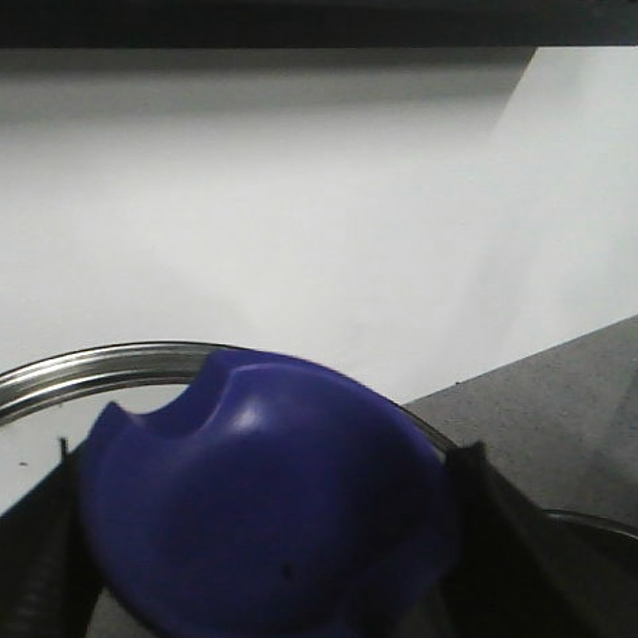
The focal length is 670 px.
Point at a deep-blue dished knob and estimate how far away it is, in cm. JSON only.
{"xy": [269, 515], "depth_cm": 11.3}
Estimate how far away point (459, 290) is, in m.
0.528
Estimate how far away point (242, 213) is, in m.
0.367
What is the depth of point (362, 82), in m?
0.372
